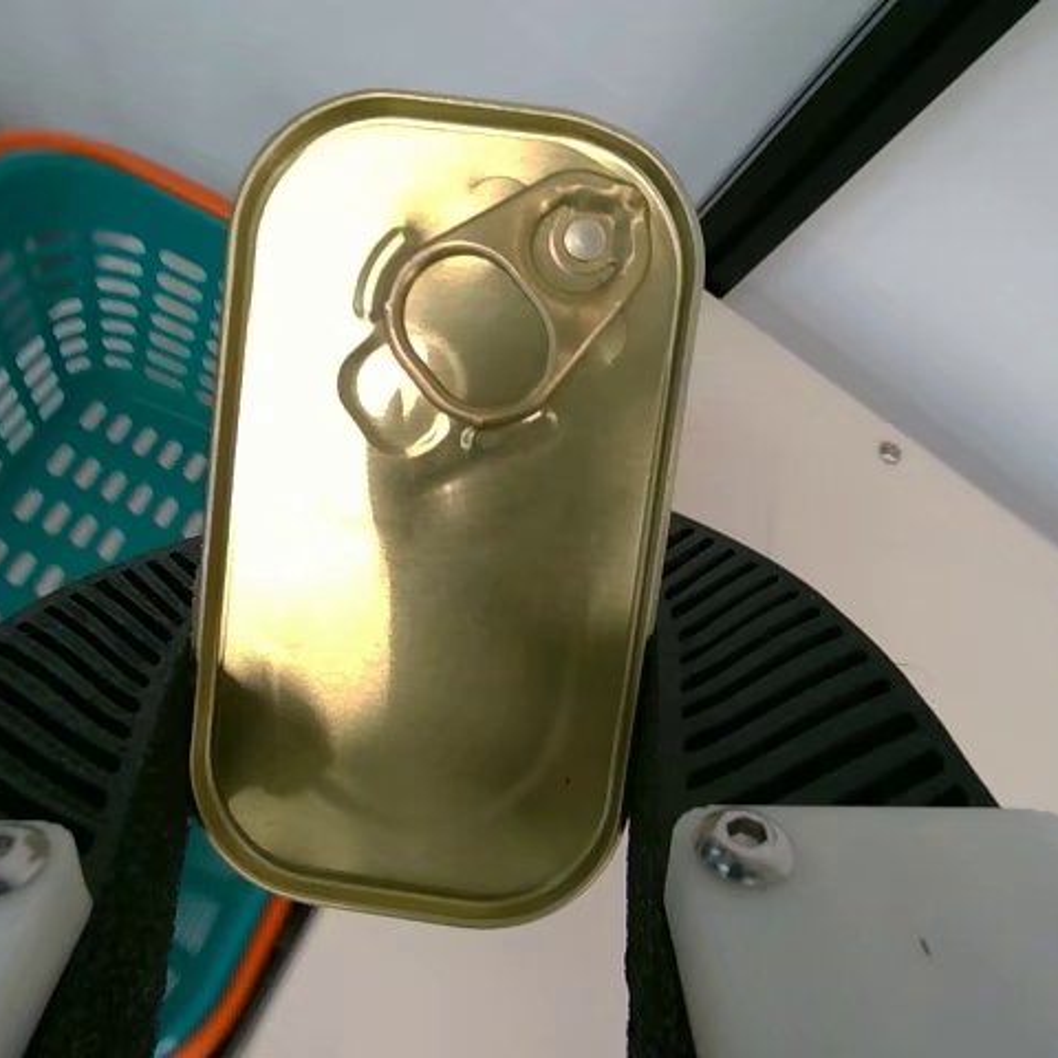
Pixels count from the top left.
Input: I'm wondering whether the can is less wide than 0.09 m. Yes or no?
Output: yes
Input: How long is the can from one end to the other, in metres?
Output: 0.093
Input: Estimate how far from the lens the can is. [metres]
Output: 0.095
